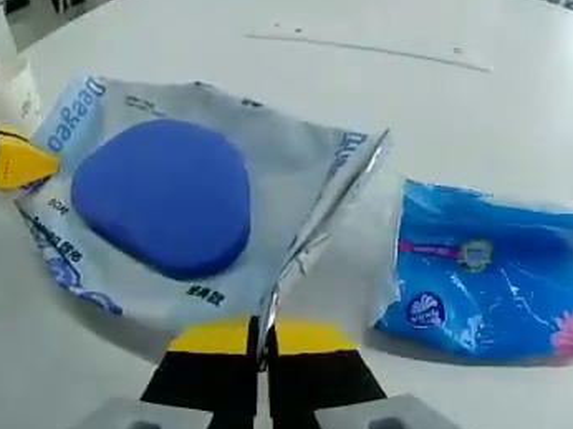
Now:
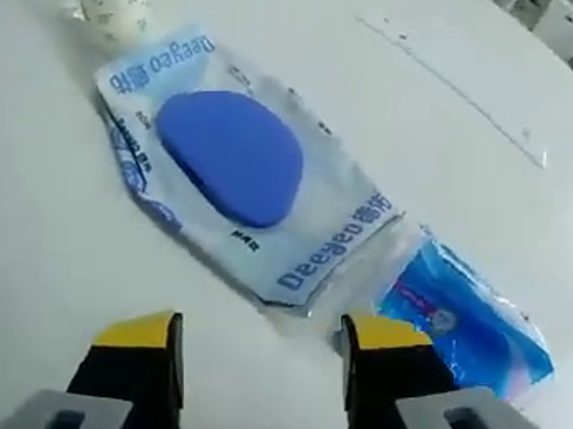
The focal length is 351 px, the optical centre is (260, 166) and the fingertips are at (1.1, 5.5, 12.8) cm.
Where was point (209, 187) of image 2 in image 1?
[147, 251]
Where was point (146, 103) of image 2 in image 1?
[57, 188]
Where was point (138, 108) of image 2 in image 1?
[50, 197]
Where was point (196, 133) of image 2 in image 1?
[114, 191]
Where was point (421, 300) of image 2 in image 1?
[441, 247]
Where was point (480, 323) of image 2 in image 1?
[520, 231]
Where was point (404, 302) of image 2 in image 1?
[425, 259]
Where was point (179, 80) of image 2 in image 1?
[82, 144]
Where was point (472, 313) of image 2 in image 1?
[506, 227]
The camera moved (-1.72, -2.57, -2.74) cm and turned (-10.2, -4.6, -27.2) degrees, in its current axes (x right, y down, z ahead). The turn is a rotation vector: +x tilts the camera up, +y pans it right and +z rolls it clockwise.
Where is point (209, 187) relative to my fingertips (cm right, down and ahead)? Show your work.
In image 1: (147, 251)
Lens distortion: small
Without the rotation = (147, 251) rotated by (10.2, 4.6, 27.2) degrees = (167, 136)
Shift in y = 136 - 187 = -51 px
Pixels from centre = 136 - 166 = -30 px
Depth = (focal length * move down - pixels from centre * move ahead) / shift = (351 * (-2.57) - (-30) * (-2.74)) / (-51) = (-902.07 - 82.2) / (-51) = -984.27 / (-51) = 19.3 cm
Right of the camera = (x - centre x) * depth / focal length = (209 - 260) * 19.3 / 351 = -2.8 cm
Down from the camera = (y - centre y) * depth / focal length = (187 - 166) * 19.3 / 351 = 1.2 cm
Offset = (right, down, depth) - fingertips = (-2.8, 1.2, 19.3) - (1.1, 5.5, 12.8) = (-3.9, -4.3, 6.5) cm
Between the fingers? no
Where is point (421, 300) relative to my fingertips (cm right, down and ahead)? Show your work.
In image 1: (441, 247)
Lens distortion: too large to triangulate
Depth by eye: about 16.6 cm
Right of the camera: about 8.8 cm
Down from the camera: about 7.3 cm
Offset = (right, down, depth) - fingertips = (8.8, 7.3, 16.6) - (1.1, 5.5, 12.8) = (7.7, 1.8, 3.8) cm
Between the fingers? no
